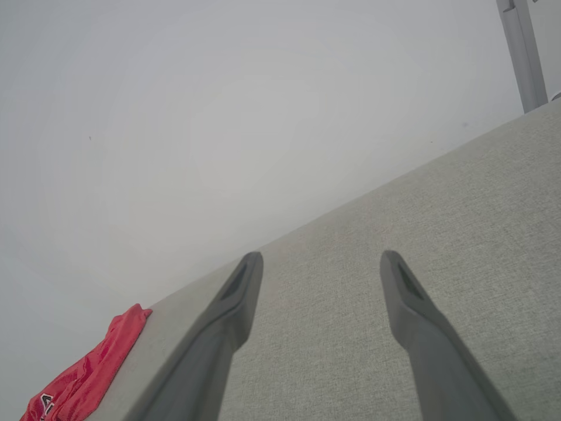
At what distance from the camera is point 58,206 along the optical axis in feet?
2.54

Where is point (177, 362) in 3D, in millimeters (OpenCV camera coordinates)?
(-24, 36, 72)

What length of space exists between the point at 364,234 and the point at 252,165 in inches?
13.70

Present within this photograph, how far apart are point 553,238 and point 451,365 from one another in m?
0.22

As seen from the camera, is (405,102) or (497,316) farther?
(405,102)

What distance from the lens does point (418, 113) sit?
1.682 ft

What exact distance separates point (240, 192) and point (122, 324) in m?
0.34

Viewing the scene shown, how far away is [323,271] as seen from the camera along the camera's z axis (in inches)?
13.30

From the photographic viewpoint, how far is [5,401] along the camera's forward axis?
2.693 ft

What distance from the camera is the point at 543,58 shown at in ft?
1.55

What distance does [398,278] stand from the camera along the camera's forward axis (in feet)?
0.28

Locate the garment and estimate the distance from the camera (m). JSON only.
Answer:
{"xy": [88, 369], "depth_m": 0.508}

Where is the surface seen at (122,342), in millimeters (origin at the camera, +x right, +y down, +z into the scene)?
(-275, 233, 537)

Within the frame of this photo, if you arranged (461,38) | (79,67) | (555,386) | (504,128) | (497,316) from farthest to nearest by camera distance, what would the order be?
(79,67) → (461,38) → (504,128) → (497,316) → (555,386)

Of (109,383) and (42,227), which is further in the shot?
(42,227)

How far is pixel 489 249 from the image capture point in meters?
0.22

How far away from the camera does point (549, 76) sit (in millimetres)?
486

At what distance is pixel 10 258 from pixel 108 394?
70.9cm
